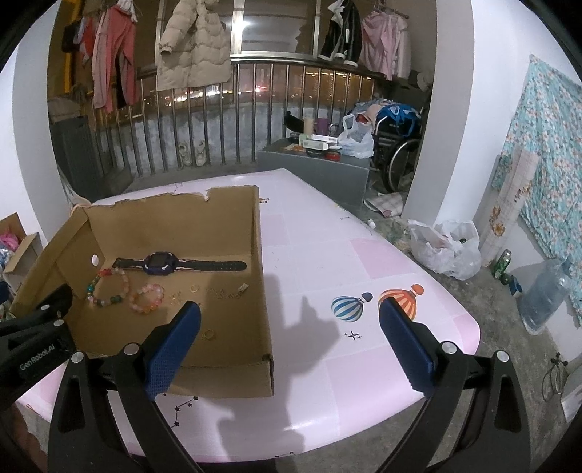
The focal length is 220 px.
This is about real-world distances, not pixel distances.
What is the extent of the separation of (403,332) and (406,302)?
0.222m

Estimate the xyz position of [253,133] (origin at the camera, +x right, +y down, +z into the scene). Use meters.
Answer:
(-0.323, -0.986, 1.878)

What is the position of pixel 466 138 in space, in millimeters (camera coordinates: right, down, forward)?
(870, -503, 746)

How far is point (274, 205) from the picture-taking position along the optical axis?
461 millimetres

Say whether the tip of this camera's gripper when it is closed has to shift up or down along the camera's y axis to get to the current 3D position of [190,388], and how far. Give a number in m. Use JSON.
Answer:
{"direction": "down", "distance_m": 0.083}

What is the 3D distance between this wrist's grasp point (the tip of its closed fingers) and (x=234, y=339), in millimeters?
135

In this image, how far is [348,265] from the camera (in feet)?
1.066

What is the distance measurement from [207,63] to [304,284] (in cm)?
154.8

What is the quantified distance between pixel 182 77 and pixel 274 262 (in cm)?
150.0

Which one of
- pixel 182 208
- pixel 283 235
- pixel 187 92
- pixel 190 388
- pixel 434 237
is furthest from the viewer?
pixel 187 92

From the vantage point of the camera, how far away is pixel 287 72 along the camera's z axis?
1.542 metres

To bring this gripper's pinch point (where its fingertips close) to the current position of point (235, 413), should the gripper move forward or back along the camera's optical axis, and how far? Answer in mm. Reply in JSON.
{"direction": "forward", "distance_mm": 31}

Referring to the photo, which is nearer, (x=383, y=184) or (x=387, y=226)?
(x=387, y=226)

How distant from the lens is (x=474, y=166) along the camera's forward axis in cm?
85.9

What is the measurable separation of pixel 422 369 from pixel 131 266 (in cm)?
37.2

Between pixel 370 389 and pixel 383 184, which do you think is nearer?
pixel 370 389

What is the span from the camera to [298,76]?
1.604m

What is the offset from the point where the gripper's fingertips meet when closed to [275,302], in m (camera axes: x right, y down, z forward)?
(-0.018, 0.040, 0.141)

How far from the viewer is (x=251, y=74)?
59.65 inches

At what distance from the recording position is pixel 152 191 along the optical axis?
0.502m

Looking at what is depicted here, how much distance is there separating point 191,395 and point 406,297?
11.28 inches

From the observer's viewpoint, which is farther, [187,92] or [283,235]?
[187,92]

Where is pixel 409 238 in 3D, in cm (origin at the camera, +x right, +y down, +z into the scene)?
(70.4, -1.4, 116.5)

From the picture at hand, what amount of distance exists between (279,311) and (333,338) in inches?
2.83

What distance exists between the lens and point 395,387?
0.180m

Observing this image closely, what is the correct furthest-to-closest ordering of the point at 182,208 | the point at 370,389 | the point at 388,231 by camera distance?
the point at 388,231 → the point at 182,208 → the point at 370,389

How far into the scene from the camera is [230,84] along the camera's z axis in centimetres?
153.9
